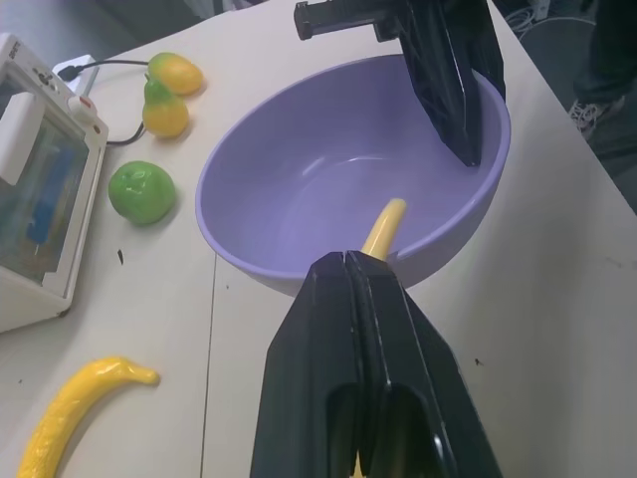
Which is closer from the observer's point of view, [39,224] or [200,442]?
[200,442]

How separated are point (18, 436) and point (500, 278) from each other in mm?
418

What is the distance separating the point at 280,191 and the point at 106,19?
3.054 ft

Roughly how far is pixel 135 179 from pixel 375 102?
0.296 m

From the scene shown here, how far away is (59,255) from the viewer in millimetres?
387

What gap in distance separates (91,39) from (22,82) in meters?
0.556

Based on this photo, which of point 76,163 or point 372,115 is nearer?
point 372,115

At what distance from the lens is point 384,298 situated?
69mm

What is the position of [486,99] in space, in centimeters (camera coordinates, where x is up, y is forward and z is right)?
(5.6, 15.5, 6.7)

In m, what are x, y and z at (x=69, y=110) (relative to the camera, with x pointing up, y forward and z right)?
(0.155, 0.462, -0.296)

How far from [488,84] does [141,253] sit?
376 mm

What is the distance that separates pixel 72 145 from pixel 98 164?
3.8 cm

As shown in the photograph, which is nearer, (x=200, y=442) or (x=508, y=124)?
(x=508, y=124)

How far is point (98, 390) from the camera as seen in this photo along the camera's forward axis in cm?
31.1

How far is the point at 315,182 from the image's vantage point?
8.82 inches

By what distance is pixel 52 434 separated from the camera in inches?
11.69

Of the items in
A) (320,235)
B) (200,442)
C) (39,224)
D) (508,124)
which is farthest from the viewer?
(39,224)

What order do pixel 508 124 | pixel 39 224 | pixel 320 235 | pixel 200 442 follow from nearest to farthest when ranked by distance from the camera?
pixel 508 124
pixel 320 235
pixel 200 442
pixel 39 224

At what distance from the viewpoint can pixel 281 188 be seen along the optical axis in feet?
0.724

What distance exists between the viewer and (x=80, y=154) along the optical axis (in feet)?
1.519

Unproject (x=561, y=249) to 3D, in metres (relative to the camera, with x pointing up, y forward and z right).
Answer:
(-0.007, 0.285, 0.178)

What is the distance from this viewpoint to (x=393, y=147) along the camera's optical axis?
0.211 meters

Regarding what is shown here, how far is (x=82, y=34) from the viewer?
844mm
